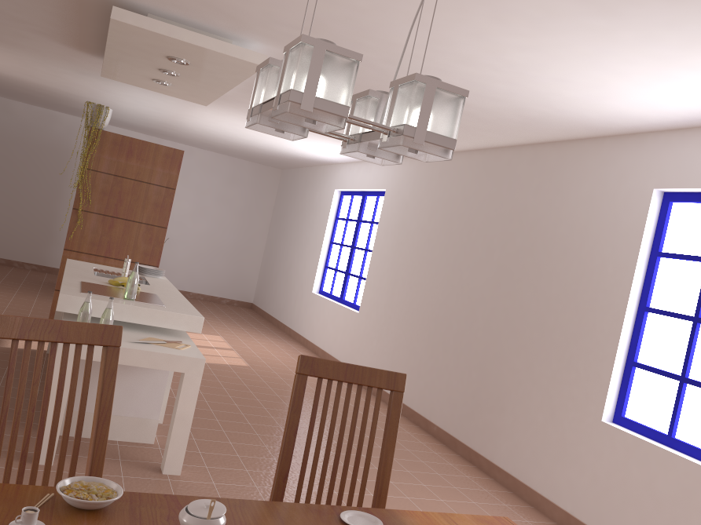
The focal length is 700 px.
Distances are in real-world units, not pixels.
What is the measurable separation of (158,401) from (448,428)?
253 cm

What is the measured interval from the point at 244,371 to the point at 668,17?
5192 millimetres

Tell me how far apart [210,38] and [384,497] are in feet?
9.84

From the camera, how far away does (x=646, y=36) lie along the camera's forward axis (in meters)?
2.81

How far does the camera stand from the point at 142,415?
13.6 feet

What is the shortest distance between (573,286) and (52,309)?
483cm

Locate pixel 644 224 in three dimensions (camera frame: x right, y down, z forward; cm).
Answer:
(177, -23, 417)

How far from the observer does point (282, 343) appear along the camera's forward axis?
9.13 meters

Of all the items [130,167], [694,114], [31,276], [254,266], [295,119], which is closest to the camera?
[295,119]

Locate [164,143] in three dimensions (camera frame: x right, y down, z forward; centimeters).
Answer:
(-305, -196, 1148)

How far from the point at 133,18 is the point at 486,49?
198cm

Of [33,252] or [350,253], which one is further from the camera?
[33,252]

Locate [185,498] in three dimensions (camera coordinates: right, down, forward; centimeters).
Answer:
(-38, 55, 164)

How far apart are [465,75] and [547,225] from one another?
1550 mm

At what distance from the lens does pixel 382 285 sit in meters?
7.44

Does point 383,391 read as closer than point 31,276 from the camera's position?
Yes

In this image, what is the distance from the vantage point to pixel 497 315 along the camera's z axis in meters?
5.39

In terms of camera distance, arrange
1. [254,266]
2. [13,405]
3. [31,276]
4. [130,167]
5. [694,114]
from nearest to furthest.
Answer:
1. [694,114]
2. [13,405]
3. [130,167]
4. [31,276]
5. [254,266]

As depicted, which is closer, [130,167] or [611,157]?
[611,157]

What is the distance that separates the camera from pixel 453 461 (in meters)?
5.23

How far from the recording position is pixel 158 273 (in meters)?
5.97

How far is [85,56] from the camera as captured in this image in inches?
231

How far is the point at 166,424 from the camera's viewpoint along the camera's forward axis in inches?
182
